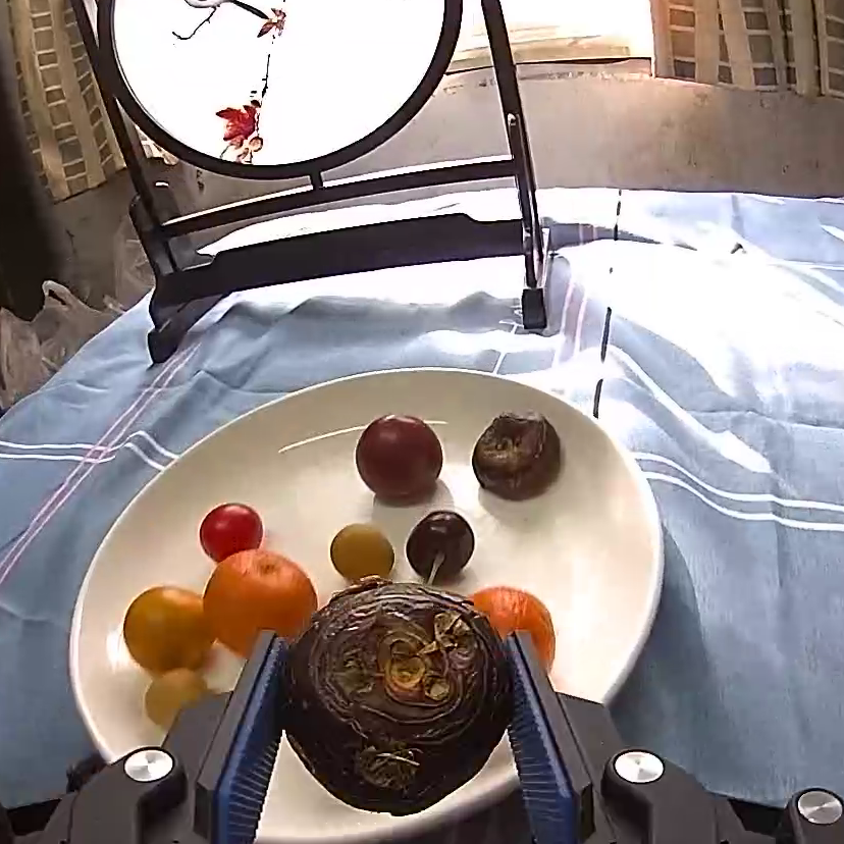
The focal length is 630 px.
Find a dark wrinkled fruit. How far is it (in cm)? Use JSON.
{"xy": [394, 703], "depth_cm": 10.7}
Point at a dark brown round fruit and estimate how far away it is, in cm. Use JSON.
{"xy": [401, 455], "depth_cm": 29.0}
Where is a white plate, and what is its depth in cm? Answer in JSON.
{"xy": [582, 547], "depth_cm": 25.7}
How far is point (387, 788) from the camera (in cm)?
10.4
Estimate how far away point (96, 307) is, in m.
1.314
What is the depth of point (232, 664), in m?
0.255
